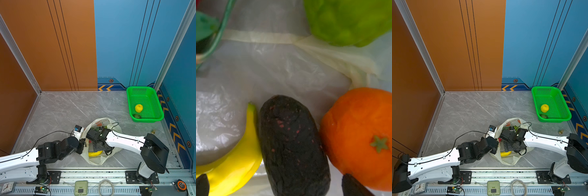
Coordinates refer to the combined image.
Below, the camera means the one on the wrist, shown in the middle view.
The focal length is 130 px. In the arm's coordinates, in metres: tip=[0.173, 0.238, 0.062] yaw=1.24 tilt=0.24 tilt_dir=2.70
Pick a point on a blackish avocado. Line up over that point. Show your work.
Blackish avocado: pixel (293, 154)
Going straight down, the gripper lands at: (273, 177)
Gap right in the image ≈ 0.014 m
Gap up in the image ≈ 0.018 m
Image right, in the arm's axes = (cos(yaw), sin(yaw)) = (cos(1.24), sin(1.24)) = (0.325, 0.946)
Image up, in the arm's axes = (-sin(yaw), cos(yaw)) = (-0.946, 0.325)
Move = gap right × image right + gap up × image up = 0.014 × (0.325, 0.946) + 0.018 × (-0.946, 0.325) = (-0.012, 0.019) m
Target = tip + move = (0.173, 0.238) + (-0.012, 0.019) = (0.161, 0.257) m
Length of the move = √((-0.012)² + 0.019²) = 0.022 m
Already lined up (within 0.02 m)? 0.022 ≥ 0.02, so no
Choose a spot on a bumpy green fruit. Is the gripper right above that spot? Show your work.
Bumpy green fruit: pixel (357, 15)
Going straight down, the gripper lands at: (273, 177)
Gap right in the image ≈ 0.045 m
Gap up in the image ≈ 0.098 m
Image right, in the arm's axes = (cos(yaw), sin(yaw)) = (cos(1.24), sin(1.24)) = (0.325, 0.946)
Image up, in the arm's axes = (-sin(yaw), cos(yaw)) = (-0.946, 0.325)
Move = gap right × image right + gap up × image up = 0.045 × (0.325, 0.946) + 0.098 × (-0.946, 0.325) = (-0.078, 0.074) m
Target = tip + move = (0.173, 0.238) + (-0.078, 0.074) = (0.095, 0.312) m
Length of the move = √((-0.078)² + 0.074²) = 0.108 m
Lined up (within 0.02 m)? 0.108 ≥ 0.02, so no
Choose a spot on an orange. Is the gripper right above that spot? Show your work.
Orange: pixel (378, 139)
Going straight down, the gripper lands at: (273, 177)
Gap right in the image ≈ 0.068 m
Gap up in the image ≈ 0.031 m
Image right, in the arm's axes = (cos(yaw), sin(yaw)) = (cos(1.24), sin(1.24)) = (0.325, 0.946)
Image up, in the arm's axes = (-sin(yaw), cos(yaw)) = (-0.946, 0.325)
Move = gap right × image right + gap up × image up = 0.068 × (0.325, 0.946) + 0.031 × (-0.946, 0.325) = (-0.007, 0.074) m
Target = tip + move = (0.173, 0.238) + (-0.007, 0.074) = (0.166, 0.312) m
Length of the move = √((-0.007)² + 0.074²) = 0.074 m
Lined up (within 0.02 m)? 0.074 ≥ 0.02, so no
